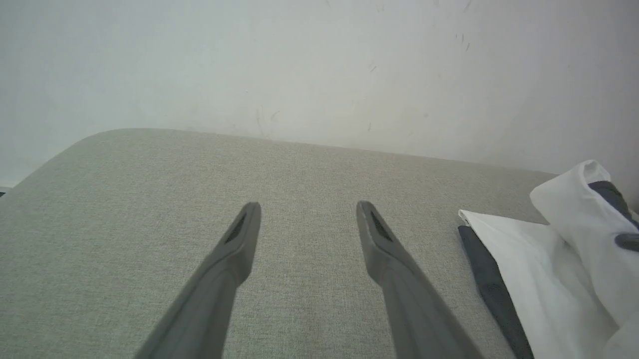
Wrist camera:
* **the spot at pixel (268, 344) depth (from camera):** 17.8 cm
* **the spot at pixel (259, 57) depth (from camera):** 48.0 cm
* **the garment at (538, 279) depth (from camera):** 22.0 cm
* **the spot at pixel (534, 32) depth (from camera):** 46.3 cm
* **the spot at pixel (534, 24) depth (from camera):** 45.3 cm
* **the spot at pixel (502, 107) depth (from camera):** 56.4 cm
